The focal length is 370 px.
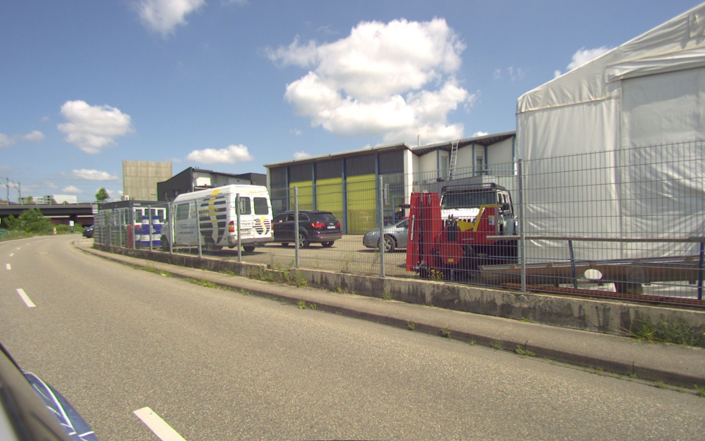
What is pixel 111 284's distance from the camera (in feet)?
31.9

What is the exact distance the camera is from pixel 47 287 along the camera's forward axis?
9.24 m

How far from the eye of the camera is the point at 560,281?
5.44m

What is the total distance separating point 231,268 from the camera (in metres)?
10.4

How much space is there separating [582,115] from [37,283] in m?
13.2

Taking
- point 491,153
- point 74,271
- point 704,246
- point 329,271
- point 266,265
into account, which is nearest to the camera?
point 704,246

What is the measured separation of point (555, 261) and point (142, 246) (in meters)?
17.2

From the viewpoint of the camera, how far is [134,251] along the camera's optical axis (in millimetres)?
16825

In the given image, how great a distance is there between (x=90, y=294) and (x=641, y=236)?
34.5ft

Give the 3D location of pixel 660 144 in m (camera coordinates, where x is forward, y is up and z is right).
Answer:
(4.77, 0.94, 4.08)

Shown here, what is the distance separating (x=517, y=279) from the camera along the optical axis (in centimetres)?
573

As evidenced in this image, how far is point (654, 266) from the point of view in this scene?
14.7 ft

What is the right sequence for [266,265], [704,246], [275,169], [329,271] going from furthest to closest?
[275,169], [266,265], [329,271], [704,246]

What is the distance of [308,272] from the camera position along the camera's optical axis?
8.21m

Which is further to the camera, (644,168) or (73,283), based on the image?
(73,283)

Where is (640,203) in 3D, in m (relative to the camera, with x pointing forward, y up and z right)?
(5.08, 0.21, 4.08)

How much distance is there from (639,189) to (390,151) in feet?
73.3

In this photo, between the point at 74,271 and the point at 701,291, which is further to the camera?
the point at 74,271

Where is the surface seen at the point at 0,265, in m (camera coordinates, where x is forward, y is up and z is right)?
(15.39, -1.88, -14.57)

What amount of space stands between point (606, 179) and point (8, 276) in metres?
15.8

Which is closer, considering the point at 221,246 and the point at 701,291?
the point at 701,291

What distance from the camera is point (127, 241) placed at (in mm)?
19963

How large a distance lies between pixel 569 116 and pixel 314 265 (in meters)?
6.42
